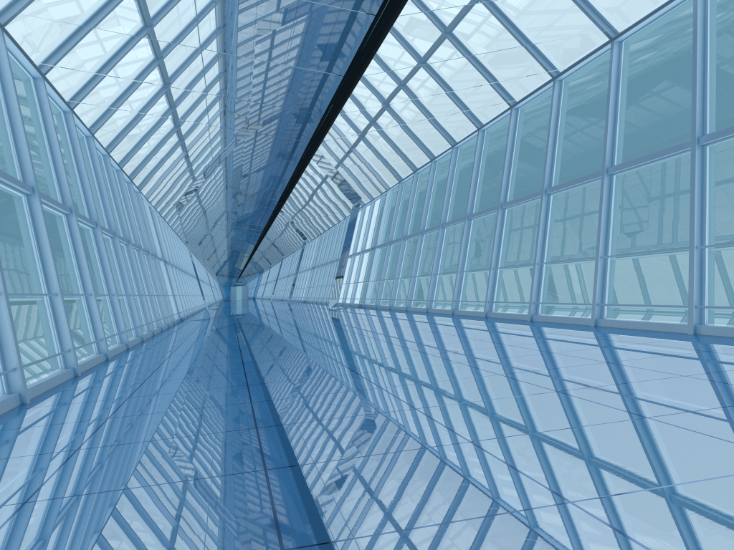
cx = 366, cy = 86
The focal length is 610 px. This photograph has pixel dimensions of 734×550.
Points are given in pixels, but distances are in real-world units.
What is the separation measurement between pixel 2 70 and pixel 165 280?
16.2 metres

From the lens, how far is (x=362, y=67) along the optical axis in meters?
8.55

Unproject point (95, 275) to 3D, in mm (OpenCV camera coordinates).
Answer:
(-8604, 6009, 19247)

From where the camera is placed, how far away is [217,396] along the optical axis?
16.3 ft

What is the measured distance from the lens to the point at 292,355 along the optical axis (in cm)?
771

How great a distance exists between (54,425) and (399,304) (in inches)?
1212

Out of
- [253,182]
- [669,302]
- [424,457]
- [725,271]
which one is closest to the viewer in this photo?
[424,457]

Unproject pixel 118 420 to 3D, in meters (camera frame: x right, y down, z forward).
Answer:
(-1.74, 2.34, 4.24)

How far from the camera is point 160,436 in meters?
3.66

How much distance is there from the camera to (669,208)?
137 feet

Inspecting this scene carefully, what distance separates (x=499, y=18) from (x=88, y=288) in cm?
730

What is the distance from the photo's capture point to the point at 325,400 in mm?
4430

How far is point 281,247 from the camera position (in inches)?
1795

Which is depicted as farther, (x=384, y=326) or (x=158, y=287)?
(x=158, y=287)

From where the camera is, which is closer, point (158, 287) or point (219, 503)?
point (219, 503)

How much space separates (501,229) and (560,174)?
2728 centimetres

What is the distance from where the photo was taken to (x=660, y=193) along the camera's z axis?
41.9 meters

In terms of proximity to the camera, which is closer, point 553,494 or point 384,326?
point 553,494

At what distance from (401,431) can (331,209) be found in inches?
933

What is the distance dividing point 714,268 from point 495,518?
4696 centimetres

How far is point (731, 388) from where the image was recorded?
3830mm

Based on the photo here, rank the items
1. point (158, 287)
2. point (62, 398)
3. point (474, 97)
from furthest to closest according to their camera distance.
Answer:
point (158, 287) > point (474, 97) > point (62, 398)

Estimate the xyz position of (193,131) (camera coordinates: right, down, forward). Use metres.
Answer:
(-3.53, 0.93, 12.38)
